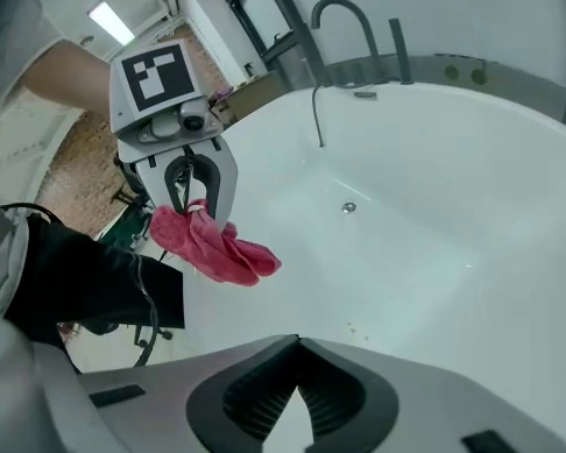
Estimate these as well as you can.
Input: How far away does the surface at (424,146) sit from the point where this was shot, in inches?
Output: About 15.6 in
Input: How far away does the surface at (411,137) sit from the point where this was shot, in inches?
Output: About 16.6 in
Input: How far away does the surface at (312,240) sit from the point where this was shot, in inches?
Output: About 26.8 in
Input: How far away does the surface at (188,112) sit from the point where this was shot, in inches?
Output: About 5.6 in
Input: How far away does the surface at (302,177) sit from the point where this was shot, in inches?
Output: About 41.5 in
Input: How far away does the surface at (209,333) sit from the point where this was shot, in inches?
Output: About 23.5 in
